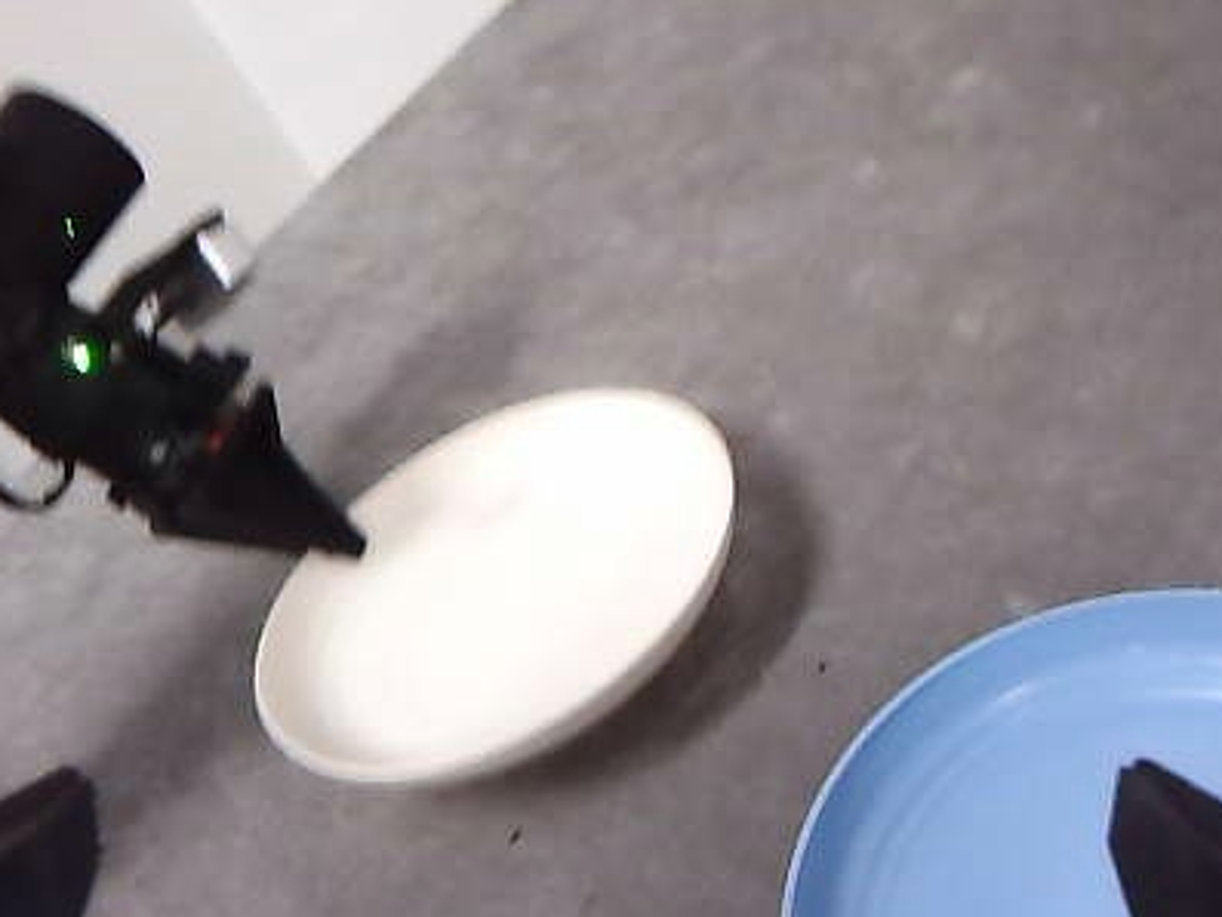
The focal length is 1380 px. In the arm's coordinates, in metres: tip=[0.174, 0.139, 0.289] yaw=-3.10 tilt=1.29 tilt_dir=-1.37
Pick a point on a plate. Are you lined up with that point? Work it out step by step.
Plate: pixel (503, 576)
Where the gripper would land if lowered straight down: below the picture
Offset right in the picture ~ -0.167 m
Offset up in the picture ~ 0.326 m
Picture right, in the arm's axes = (cos(yaw), sin(yaw)) = (cos(-3.10), sin(-3.10)) = (-0.999, -0.042)
Picture up, in the arm's axes = (-sin(yaw), cos(yaw)) = (0.042, -0.999)
Move = offset right * picture right + offset up * picture up = -0.167 * (-0.999, -0.042) + 0.326 * (0.042, -0.999) = (0.181, -0.319) m
Goal = tip + move = (0.174, 0.139) + (0.181, -0.319) = (0.355, -0.180) m
Distance to move = sqrt(0.181**2 + (-0.319)**2) = 0.367 m
Lined up (within 0.02 m)? 0.367 >= 0.02, so no
